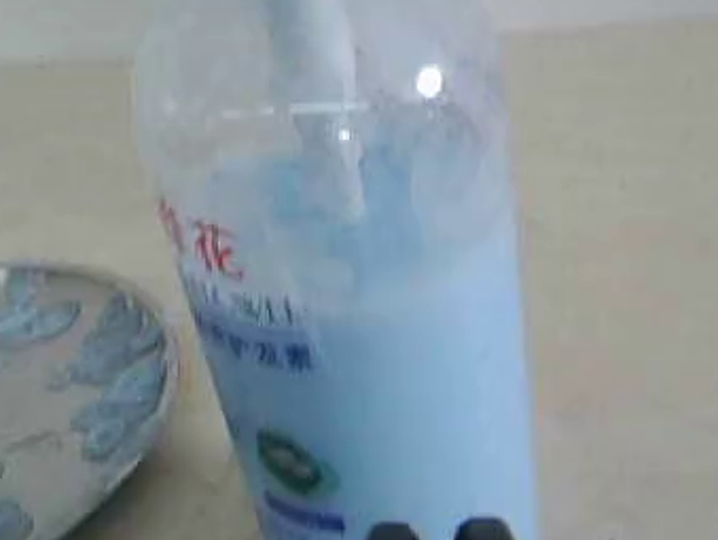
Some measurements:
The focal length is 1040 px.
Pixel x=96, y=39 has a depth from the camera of 72.3 cm.
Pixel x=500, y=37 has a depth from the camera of 66.4 cm.
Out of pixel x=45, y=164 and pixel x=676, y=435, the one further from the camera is pixel x=45, y=164.
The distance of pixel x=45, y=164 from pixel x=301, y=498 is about 40.0 cm.
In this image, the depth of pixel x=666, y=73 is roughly 58.7 cm.
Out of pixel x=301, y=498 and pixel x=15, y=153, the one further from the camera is pixel x=15, y=153.
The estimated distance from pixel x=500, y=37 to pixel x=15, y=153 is 30.2 cm.
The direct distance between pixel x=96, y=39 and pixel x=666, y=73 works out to 37.6 cm.
